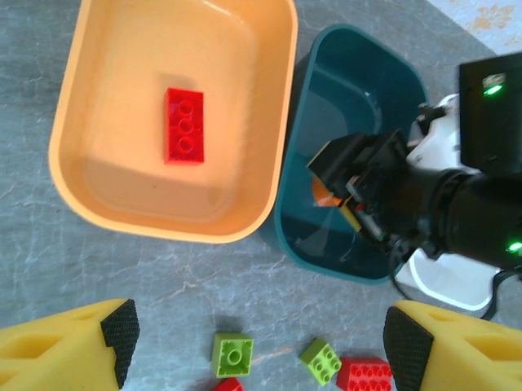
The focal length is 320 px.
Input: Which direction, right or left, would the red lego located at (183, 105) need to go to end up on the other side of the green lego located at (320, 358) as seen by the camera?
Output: right
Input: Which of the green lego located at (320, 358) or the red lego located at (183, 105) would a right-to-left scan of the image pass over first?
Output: the green lego
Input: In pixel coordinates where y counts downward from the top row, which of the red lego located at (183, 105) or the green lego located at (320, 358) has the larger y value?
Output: the green lego
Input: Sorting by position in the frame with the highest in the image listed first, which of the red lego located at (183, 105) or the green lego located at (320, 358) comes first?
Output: the red lego
